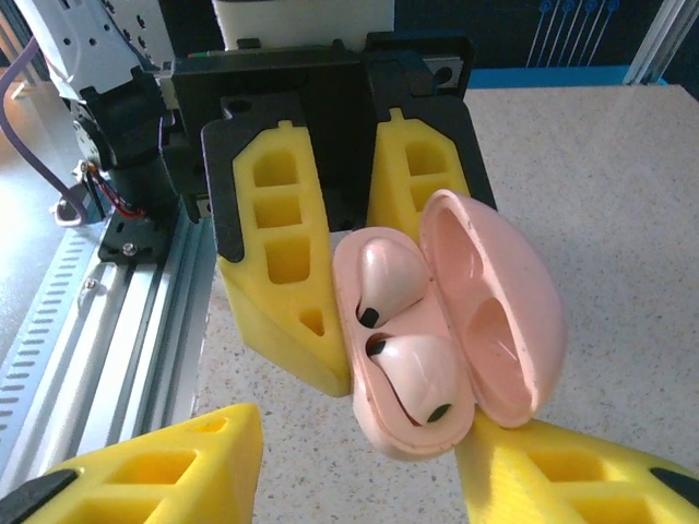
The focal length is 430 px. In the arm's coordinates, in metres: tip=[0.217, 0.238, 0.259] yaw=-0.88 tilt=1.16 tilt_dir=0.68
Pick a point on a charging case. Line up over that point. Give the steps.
Charging case: pixel (492, 299)
Spot straight below the gripper: (357, 425)
Gap right in the picture ≈ 0.024 m
Gap up in the picture ≈ 0.011 m
Picture right, in the arm's axes = (cos(yaw), sin(yaw)) = (cos(-0.88), sin(-0.88)) = (0.637, -0.771)
Picture up, in the arm's axes = (-sin(yaw), cos(yaw)) = (0.771, 0.637)
Move = gap right * picture right + gap up * picture up = 0.024 * (0.637, -0.771) + 0.011 * (0.771, 0.637) = (0.024, -0.011) m
Goal = tip + move = (0.217, 0.238) + (0.024, -0.011) = (0.241, 0.227) m
Length of the move = sqrt(0.024^2 + (-0.011)^2) = 0.026 m
Lined up already (within 0.02 m)? 0.026 >= 0.02, so no
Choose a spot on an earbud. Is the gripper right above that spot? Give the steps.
Earbud: pixel (394, 275)
Spot straight below the gripper: (357, 425)
Gap right in the picture ≈ 0.007 m
Gap up in the picture ≈ 0.019 m
Picture right, in the arm's axes = (cos(yaw), sin(yaw)) = (cos(-0.88), sin(-0.88)) = (0.637, -0.771)
Picture up, in the arm's axes = (-sin(yaw), cos(yaw)) = (0.771, 0.637)
Move = gap right * picture right + gap up * picture up = 0.007 * (0.637, -0.771) + 0.019 * (0.771, 0.637) = (0.019, 0.007) m
Goal = tip + move = (0.217, 0.238) + (0.019, 0.007) = (0.236, 0.245) m
Length of the move = sqrt(0.019^2 + 0.007^2) = 0.02025 m
Lined up (within 0.02 m)? 0.02025 >= 0.02, so no
